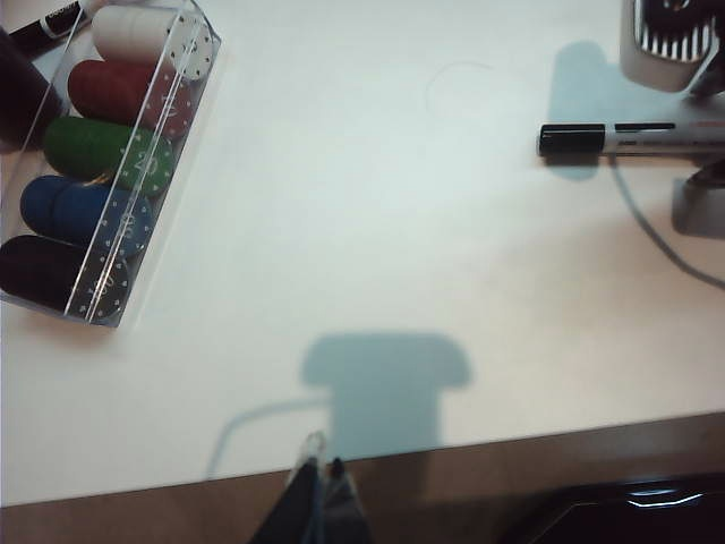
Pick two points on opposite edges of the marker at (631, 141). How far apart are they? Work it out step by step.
Real size ≈ 1.6 cm
Opposite edges: (631, 123), (631, 155)
Apparent size = 155 - 123 = 32 px
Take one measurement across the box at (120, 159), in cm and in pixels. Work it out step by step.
Real size ≈ 9.2 cm
Opposite edges: (31, 124), (172, 180)
Apparent size = sqrt((172 - 31)^2 + (180 - 124)^2) = 152 px
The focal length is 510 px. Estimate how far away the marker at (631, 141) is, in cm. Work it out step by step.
Depth = focal length * real size / apparent size = 510 * 1.6 / 32 = 25.5 cm
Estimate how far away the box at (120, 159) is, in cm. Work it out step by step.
Depth = focal length * real size / apparent size = 510 * 9.2 / 152 = 30.9 cm
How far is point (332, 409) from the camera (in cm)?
27.7
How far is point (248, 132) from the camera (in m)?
0.328
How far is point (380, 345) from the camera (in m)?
0.279
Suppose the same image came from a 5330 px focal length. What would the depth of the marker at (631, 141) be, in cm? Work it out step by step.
Depth = focal length * real size / apparent size = 5330 * 1.6 / 32 = 266.5 cm
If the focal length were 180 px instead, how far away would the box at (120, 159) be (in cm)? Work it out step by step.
Depth = focal length * real size / apparent size = 180 * 9.2 / 152 = 10.9 cm
